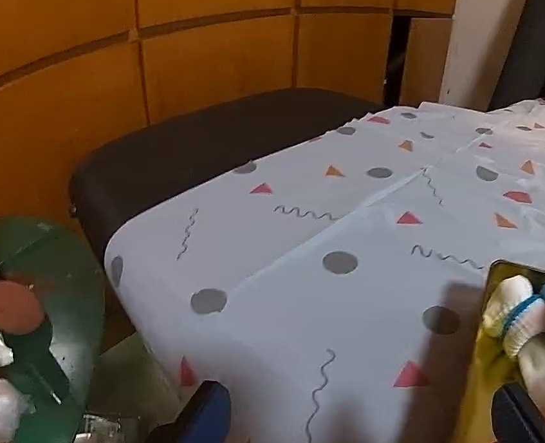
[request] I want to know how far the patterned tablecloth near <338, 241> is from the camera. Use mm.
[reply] Around 372 millimetres.
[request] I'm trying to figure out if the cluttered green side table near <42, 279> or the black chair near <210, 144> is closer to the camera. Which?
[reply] The cluttered green side table.
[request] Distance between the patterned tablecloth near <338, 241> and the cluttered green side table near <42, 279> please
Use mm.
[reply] Around 309 millimetres.
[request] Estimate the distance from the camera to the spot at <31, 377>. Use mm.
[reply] Around 263 millimetres.
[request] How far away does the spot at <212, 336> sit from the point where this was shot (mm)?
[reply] Around 285 millimetres.
